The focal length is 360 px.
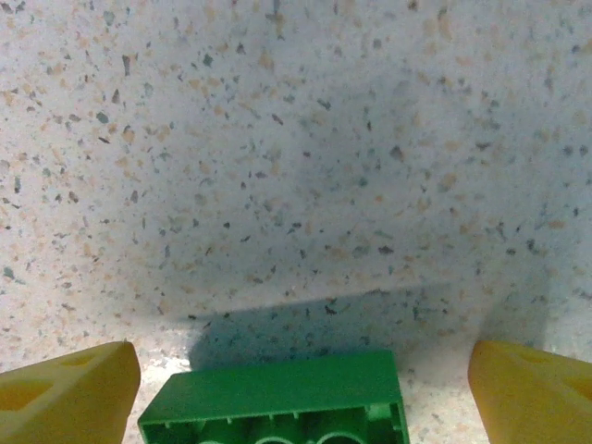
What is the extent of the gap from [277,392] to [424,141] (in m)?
0.072

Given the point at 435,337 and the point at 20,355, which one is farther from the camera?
the point at 20,355

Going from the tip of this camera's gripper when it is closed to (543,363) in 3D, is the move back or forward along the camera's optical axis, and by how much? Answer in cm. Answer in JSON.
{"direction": "back", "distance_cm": 1.7}

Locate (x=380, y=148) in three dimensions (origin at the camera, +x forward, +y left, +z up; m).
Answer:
(0.088, -0.020, 0.019)

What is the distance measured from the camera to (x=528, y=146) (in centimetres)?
8.3

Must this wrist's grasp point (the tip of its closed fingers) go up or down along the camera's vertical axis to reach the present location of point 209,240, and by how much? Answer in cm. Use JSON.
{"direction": "up", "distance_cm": 3.0}

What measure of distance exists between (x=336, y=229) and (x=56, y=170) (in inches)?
3.15

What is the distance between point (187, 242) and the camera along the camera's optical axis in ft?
0.329

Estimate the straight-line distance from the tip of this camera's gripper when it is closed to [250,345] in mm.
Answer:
19

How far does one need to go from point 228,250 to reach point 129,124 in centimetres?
4.2

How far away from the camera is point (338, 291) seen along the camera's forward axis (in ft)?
0.319

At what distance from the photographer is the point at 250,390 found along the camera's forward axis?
3.69 inches

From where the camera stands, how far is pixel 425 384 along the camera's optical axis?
10.0 centimetres

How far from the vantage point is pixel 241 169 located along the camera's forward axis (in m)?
0.094

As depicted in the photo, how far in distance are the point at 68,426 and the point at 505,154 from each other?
0.108 m

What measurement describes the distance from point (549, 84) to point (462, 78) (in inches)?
0.75

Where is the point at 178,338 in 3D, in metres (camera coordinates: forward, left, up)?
(0.107, 0.036, -0.033)

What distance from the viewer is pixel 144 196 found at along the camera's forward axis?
0.099m

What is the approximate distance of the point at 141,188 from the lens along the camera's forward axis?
0.099 m

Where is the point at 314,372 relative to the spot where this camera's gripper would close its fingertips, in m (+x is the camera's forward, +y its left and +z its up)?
(0.003, -0.003, -0.004)

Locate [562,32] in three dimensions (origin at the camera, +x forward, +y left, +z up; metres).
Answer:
(0.078, -0.057, 0.042)

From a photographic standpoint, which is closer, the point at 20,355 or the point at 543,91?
the point at 543,91

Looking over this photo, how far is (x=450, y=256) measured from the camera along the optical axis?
0.299ft

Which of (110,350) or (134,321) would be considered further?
(134,321)

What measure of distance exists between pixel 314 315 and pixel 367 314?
0.014 metres
